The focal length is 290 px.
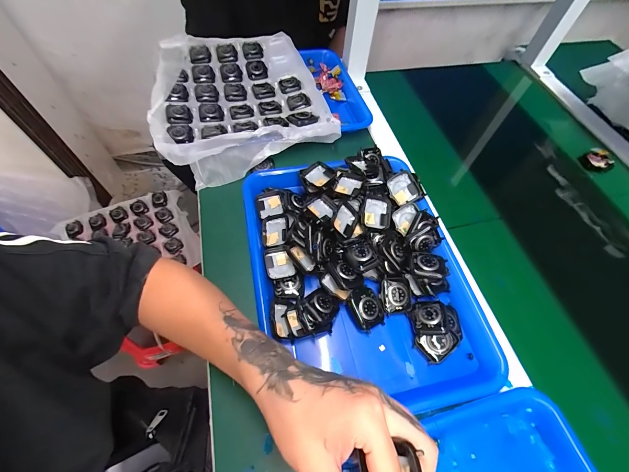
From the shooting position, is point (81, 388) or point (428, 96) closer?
point (81, 388)

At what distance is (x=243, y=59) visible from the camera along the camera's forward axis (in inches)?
21.97

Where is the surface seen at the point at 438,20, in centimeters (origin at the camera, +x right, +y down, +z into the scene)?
(48.6, -84.3, 114.0)

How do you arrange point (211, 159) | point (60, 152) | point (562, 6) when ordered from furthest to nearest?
point (60, 152) > point (562, 6) > point (211, 159)

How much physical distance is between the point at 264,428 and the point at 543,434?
0.909 ft

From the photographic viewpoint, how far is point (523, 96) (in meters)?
0.706

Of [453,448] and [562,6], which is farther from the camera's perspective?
[562,6]

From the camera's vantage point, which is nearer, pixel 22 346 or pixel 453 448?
pixel 22 346

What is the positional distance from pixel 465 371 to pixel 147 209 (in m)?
0.798

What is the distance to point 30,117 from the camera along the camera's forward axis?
2.846 feet

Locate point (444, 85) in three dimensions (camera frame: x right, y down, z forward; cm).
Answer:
(30.1, -34.8, 67.6)

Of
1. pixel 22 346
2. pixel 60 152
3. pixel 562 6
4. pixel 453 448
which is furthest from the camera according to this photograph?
pixel 60 152

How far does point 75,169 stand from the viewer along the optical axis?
990 mm

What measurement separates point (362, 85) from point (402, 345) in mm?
495

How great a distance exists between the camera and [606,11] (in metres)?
1.160

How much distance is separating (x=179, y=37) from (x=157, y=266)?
506 mm

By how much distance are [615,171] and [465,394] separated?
0.496 meters

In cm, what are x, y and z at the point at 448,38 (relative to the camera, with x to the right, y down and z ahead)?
(56.7, -83.8, 123.7)

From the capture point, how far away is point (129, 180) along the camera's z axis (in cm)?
135.1

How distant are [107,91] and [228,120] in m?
0.978

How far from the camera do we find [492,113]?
0.750m

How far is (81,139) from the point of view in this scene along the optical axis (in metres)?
1.056

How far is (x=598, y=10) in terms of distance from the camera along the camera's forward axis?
1.150m
